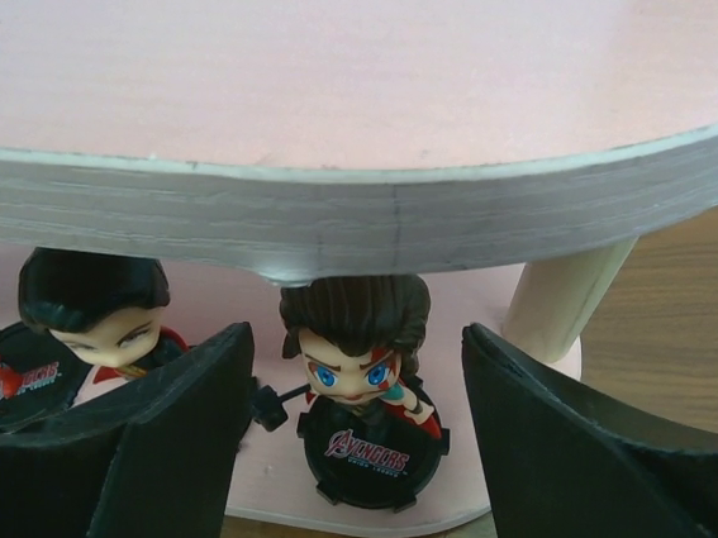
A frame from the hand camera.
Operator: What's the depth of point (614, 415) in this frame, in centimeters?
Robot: 7.8 centimeters.
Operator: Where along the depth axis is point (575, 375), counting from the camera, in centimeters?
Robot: 21.1 centimeters.
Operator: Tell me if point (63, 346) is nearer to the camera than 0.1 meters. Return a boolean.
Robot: False
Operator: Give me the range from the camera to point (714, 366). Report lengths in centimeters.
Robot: 24.4 centimeters.
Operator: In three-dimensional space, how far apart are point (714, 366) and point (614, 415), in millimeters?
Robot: 216 millimeters.
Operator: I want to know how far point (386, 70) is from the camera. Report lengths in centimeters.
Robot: 5.9 centimeters.
